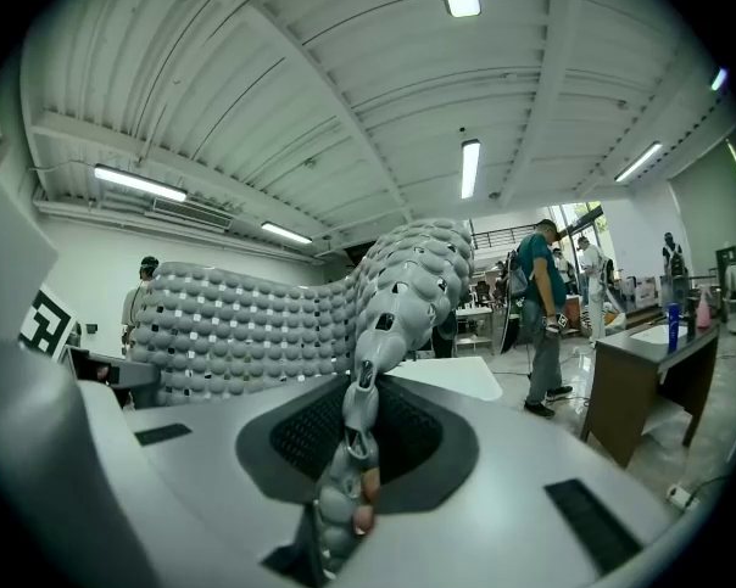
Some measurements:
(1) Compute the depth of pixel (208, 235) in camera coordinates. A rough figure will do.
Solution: 8 feet
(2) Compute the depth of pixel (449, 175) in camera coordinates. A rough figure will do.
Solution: 8 feet
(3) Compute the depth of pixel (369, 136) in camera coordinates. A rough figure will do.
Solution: 5 feet
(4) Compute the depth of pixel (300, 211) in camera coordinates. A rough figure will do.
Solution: 10 feet
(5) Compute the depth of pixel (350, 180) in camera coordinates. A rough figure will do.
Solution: 8 feet
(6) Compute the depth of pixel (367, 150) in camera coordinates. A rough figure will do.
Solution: 5 feet
